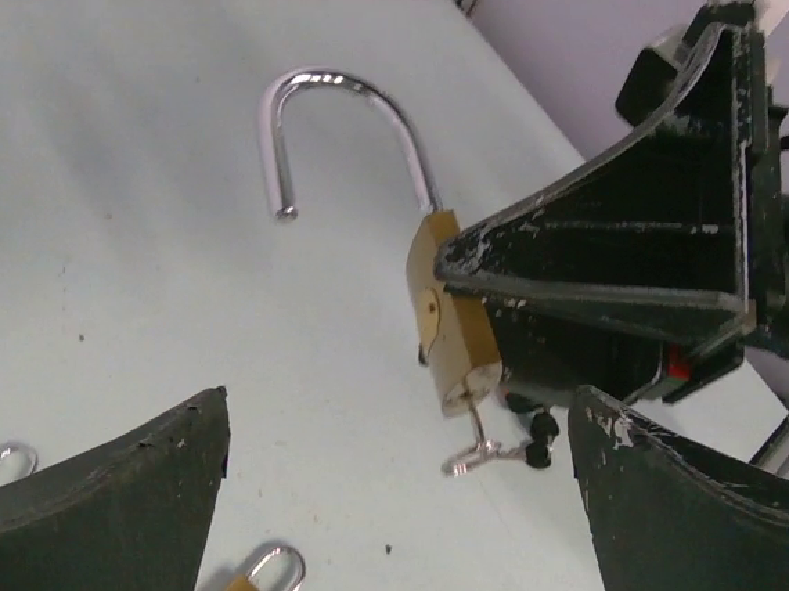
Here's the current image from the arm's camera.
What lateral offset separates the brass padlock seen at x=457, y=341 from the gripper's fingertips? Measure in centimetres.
Right 1.8 cm.
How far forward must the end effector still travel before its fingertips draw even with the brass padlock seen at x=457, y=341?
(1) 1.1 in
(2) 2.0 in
(1) 1.1 in
